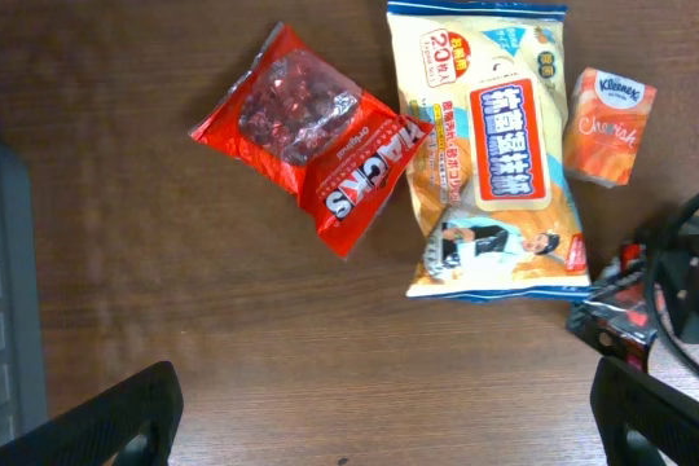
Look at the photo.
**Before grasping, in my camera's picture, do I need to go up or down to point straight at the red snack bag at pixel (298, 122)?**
up

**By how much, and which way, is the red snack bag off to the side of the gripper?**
left: 64 mm

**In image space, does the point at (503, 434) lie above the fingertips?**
no

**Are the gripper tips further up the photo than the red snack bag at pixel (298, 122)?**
no

